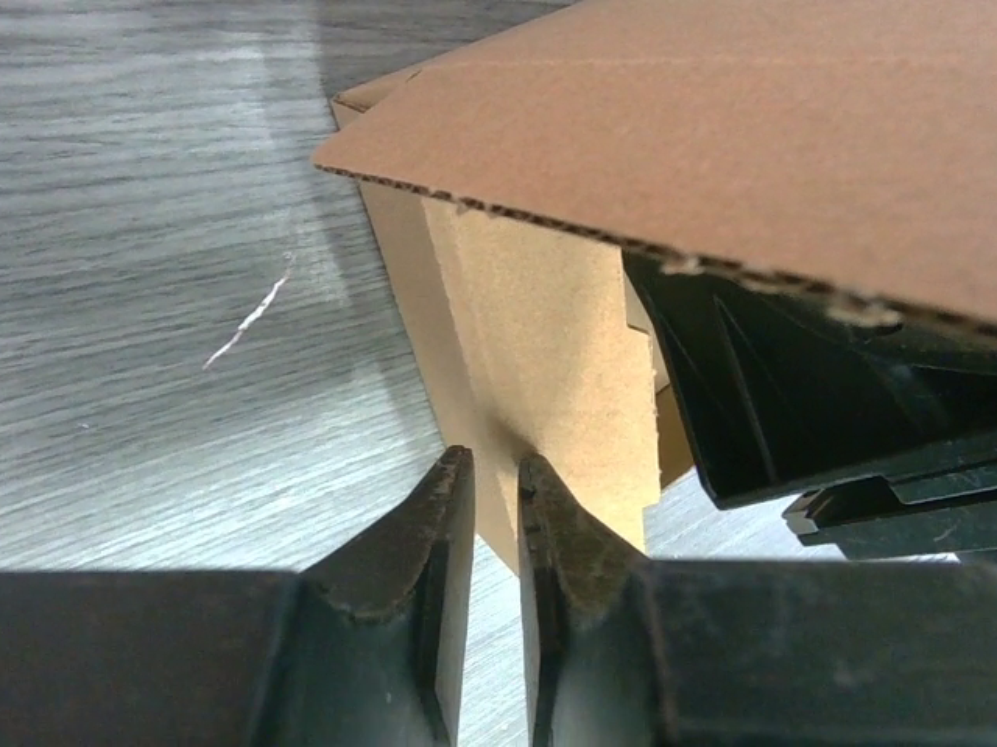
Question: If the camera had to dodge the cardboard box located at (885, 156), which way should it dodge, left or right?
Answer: left

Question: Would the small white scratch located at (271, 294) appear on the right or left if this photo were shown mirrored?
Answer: right

